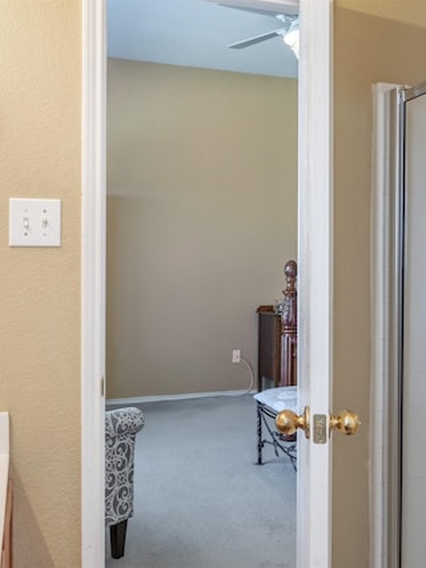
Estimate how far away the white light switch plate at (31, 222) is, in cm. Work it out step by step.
Edge pixels: (8, 222), (61, 222)
True size ≈ 13.0 cm
Size in the image = 61 - 8 = 53 px
Focal length ≈ 540 px
Depth = focal length * true size / size in the image = 540 * 13.0 / 53 = 132.5 cm
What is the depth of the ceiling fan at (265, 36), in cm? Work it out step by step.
Edge pixels: (228, 45), (296, 48)
True size ≈ 36.1 cm
Size in the image = sqrt((296 - 228)^2 + (48 - 45)^2) = 68 px
Depth = focal length * true size / size in the image = 540 * 36.1 / 68 = 286.7 cm
